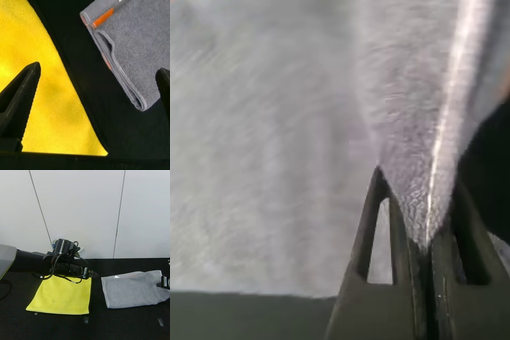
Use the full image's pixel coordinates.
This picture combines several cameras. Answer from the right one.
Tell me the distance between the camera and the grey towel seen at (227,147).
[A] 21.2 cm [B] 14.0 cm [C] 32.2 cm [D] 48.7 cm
A
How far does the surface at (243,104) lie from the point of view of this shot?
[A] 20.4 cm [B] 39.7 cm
A
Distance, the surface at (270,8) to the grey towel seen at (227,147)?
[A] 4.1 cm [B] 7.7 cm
B
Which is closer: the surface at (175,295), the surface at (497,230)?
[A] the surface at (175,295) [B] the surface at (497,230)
B
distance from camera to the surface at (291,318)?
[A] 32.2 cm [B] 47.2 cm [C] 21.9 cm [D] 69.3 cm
C
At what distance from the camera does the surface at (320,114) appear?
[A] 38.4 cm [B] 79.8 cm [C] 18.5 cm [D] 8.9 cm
C
